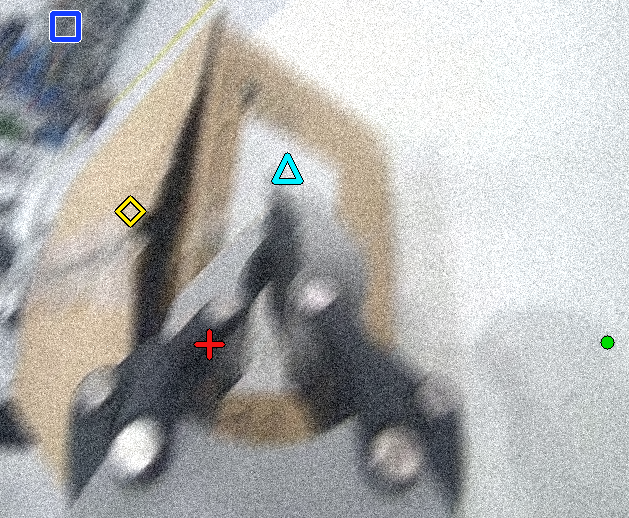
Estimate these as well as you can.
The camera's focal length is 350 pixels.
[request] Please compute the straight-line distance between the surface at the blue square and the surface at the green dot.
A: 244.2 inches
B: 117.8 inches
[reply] A
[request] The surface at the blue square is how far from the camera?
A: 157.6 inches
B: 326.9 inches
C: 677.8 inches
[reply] A
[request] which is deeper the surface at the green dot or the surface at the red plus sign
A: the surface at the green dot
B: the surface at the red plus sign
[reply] A
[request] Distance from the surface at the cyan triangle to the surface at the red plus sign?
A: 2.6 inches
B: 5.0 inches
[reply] B
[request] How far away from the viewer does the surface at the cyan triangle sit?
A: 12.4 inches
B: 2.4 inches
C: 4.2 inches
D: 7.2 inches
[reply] D
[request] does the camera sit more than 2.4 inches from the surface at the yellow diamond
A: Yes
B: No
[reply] A
